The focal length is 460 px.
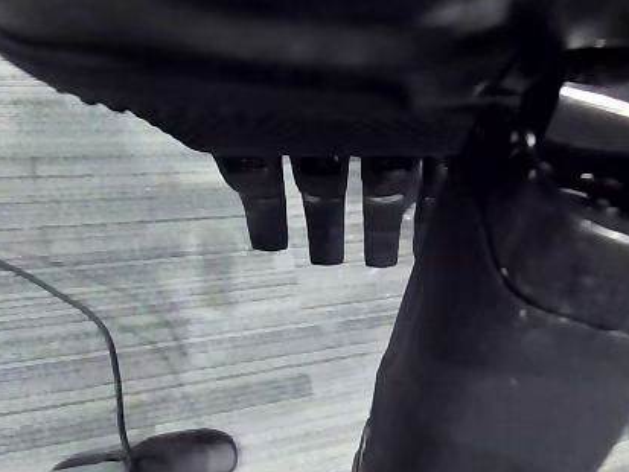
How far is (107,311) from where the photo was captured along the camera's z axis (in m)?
0.606

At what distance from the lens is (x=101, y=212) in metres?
0.645

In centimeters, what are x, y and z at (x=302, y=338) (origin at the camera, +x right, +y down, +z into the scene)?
(-1.7, 14.1, 63.1)

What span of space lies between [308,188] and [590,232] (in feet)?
0.342

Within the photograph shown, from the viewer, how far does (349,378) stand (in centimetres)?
62.3

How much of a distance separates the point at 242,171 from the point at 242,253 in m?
0.542

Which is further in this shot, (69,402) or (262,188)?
(69,402)

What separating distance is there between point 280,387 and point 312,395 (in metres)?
0.044

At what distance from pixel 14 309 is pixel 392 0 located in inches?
26.19

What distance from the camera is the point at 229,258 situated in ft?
2.139

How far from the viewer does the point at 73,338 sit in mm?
598

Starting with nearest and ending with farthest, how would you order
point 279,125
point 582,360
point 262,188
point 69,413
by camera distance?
point 582,360 → point 279,125 → point 262,188 → point 69,413

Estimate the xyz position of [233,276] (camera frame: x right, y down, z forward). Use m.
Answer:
(-0.105, 0.056, 0.645)

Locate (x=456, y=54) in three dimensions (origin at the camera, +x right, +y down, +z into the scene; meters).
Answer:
(0.014, -0.018, 0.048)

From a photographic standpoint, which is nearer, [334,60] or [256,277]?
[334,60]

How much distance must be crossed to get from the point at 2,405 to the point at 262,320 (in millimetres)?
295

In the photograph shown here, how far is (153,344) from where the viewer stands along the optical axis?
0.601 m

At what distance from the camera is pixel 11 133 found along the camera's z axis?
2.176ft

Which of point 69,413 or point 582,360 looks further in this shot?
point 69,413

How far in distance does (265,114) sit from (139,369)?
591 mm

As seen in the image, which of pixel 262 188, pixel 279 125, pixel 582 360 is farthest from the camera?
pixel 262 188

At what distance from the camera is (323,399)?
609 mm

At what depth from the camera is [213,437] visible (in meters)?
0.570
